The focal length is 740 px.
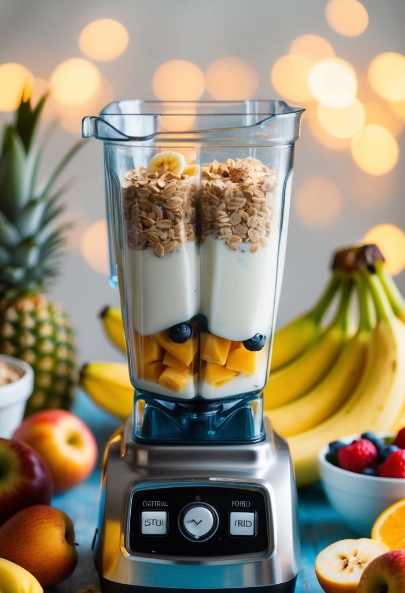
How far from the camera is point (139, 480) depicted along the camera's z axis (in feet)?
2.44

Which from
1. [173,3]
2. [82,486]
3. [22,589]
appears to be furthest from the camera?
[173,3]

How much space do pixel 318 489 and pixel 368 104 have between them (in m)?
1.13

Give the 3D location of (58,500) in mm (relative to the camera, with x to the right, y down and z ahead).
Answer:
(-204, 290, 1046)

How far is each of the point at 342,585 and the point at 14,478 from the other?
16.0 inches

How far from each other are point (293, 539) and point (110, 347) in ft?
4.49

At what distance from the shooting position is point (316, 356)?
3.92 ft

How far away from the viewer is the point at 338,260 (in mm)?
1208

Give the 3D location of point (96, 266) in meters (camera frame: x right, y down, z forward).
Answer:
(-0.28, -0.08, 1.99)

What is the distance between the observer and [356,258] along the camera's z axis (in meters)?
1.19

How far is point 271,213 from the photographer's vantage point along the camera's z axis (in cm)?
74

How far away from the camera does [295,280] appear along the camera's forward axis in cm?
198

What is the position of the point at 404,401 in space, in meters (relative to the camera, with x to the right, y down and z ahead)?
(0.30, 0.16, 1.12)

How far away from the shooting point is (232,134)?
2.35 ft

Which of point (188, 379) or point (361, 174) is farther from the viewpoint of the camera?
point (361, 174)

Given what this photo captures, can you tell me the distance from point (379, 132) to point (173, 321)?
132 cm

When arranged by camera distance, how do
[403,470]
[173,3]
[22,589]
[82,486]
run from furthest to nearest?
[173,3], [82,486], [403,470], [22,589]

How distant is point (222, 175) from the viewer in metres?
0.72

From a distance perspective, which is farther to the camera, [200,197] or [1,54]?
[1,54]

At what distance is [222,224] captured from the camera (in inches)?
28.1

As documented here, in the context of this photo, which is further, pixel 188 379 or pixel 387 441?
pixel 387 441

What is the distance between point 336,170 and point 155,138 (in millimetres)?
1273

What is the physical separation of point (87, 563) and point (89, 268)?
1202 mm
